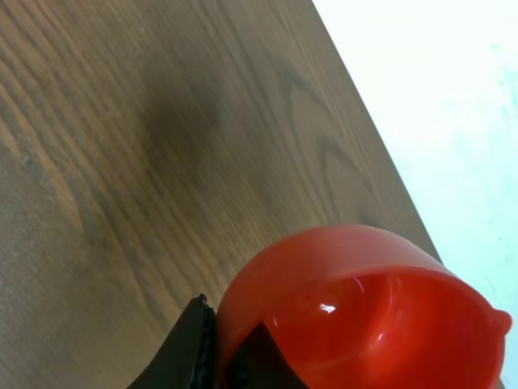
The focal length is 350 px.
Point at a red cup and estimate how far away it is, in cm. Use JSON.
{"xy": [381, 284], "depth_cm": 10.4}
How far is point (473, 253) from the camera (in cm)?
46.7
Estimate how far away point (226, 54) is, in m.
0.324
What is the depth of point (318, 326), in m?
0.103
